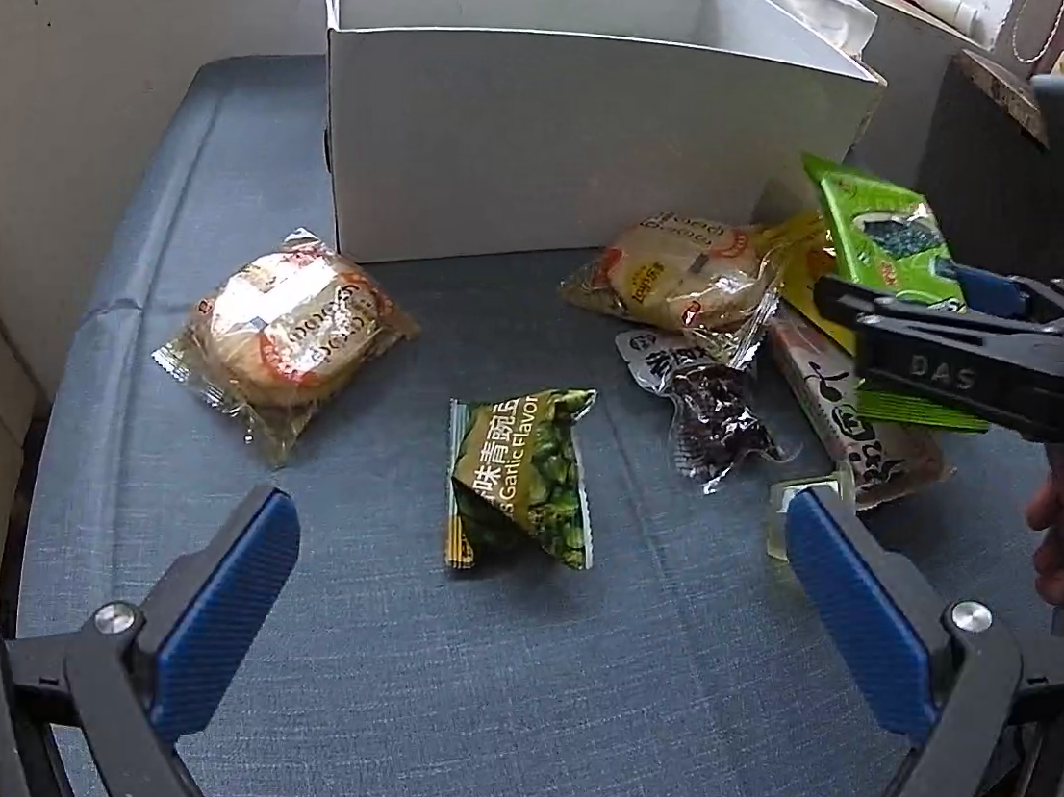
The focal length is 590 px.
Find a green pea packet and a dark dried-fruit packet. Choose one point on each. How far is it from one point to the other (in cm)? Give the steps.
Green pea packet: at (524, 482), depth ≈ 18.6 cm
Dark dried-fruit packet: at (712, 405), depth ≈ 23.8 cm
Offset in the image plane ≈ 7.8 cm
Depth offset = 23.8 - 18.6 = 5.2 cm
Distance = √(offset in the image plane² + depth offset²) = √(7.8² + 5.2²) = 9.4 cm
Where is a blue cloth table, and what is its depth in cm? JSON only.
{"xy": [385, 712], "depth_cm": 15.1}
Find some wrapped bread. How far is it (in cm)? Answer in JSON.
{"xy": [293, 328], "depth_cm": 22.4}
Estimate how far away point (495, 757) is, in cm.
14.7
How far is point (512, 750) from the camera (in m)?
0.15
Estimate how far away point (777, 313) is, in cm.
27.3
